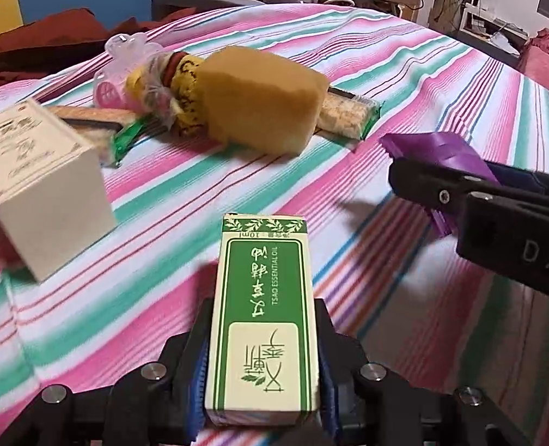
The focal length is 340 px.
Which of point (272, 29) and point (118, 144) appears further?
point (272, 29)

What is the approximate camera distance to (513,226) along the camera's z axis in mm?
73

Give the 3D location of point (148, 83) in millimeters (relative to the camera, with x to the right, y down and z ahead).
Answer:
(-82, -92, 196)

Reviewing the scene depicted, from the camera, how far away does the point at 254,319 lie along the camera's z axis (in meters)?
0.10

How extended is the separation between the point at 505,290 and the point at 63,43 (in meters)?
0.54

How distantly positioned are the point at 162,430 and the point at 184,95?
188 millimetres

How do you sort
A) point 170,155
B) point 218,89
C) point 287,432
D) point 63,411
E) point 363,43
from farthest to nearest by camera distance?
point 363,43, point 170,155, point 218,89, point 287,432, point 63,411

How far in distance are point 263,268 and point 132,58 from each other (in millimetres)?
198

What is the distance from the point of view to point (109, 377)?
104 millimetres

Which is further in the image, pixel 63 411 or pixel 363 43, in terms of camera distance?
pixel 363 43

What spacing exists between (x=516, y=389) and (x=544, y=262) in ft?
0.28

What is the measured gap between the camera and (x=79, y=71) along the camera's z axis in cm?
27.0

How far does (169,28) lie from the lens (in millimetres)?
320

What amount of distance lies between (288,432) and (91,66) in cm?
34.9

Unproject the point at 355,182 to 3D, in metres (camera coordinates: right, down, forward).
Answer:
(0.048, -0.024, 0.193)

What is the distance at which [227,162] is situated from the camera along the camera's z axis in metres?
0.20

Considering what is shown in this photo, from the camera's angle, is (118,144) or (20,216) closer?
(20,216)

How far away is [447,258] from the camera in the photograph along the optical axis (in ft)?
0.51

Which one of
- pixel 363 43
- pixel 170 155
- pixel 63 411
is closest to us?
pixel 63 411

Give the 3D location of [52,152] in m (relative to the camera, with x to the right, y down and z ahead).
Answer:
(-0.093, -0.029, 0.116)

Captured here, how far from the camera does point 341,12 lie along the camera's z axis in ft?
1.70

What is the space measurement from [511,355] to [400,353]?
6.0cm

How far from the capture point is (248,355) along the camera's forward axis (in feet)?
0.29
